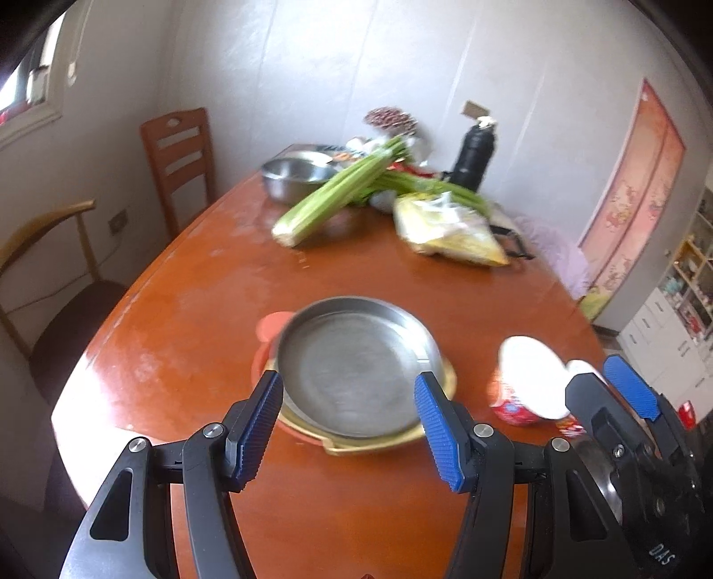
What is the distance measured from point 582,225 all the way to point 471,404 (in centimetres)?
169.4

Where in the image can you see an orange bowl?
(272,328)

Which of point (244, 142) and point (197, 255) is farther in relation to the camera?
point (244, 142)

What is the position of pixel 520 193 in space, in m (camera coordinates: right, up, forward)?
(0.850, 0.562, 1.118)

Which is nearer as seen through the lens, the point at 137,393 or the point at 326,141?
the point at 137,393

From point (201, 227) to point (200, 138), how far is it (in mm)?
858

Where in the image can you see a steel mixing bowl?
[297,178]

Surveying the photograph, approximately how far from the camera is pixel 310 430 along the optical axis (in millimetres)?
168

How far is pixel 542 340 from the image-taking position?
36.9cm

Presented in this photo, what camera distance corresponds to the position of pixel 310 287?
336mm

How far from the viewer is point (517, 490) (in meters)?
0.187

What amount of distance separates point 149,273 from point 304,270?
21.6 cm

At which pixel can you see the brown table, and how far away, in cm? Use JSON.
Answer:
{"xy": [187, 312], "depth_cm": 26.4}

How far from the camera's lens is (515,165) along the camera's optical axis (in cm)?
102.4

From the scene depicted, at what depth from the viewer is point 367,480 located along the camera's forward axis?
18.5 cm

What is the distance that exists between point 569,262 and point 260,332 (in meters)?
1.490

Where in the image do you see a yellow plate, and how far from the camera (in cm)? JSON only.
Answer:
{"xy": [450, 380], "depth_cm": 21.3}

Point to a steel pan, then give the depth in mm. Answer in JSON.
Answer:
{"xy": [357, 361], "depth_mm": 238}

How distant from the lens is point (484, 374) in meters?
0.292

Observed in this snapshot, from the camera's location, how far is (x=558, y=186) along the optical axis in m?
1.058

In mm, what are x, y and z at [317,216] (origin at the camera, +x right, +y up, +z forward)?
(-50, 127, 378)

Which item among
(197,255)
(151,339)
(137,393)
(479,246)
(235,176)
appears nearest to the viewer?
(137,393)
